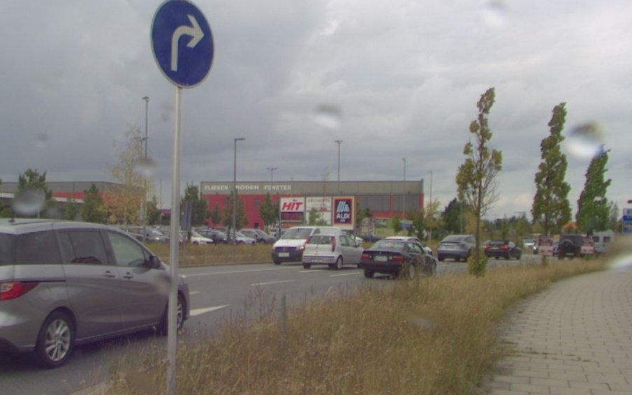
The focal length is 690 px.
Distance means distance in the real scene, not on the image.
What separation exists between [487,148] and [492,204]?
164cm

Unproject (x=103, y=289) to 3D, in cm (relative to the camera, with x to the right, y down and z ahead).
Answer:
(-257, 107, 798)

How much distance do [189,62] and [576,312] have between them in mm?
11694

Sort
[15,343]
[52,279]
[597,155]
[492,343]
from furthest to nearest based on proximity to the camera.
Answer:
[597,155] → [492,343] → [52,279] → [15,343]

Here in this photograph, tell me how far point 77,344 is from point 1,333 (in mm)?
1269

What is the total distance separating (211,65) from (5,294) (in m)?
3.35

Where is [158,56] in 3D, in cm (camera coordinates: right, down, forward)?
(-105, -90, 446)

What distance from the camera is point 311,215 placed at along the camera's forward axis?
53158 millimetres

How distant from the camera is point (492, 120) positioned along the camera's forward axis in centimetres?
2146

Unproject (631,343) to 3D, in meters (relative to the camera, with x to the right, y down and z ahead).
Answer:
(4.21, 1.92, 9.97)

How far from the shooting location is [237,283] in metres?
19.2

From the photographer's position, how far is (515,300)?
15.9m

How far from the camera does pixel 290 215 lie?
63691 mm

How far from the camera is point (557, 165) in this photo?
1260 inches

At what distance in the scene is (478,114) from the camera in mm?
20984

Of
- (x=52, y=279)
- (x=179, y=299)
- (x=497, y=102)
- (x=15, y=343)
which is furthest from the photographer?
(x=497, y=102)

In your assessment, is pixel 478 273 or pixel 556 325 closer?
pixel 556 325

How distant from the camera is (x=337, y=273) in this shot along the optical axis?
25991mm

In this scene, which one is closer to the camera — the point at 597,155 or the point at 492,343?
the point at 492,343

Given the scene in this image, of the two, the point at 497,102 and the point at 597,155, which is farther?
the point at 597,155

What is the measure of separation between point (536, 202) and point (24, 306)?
2855cm

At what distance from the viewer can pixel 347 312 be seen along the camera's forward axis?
10241 mm

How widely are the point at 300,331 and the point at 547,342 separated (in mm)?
3466
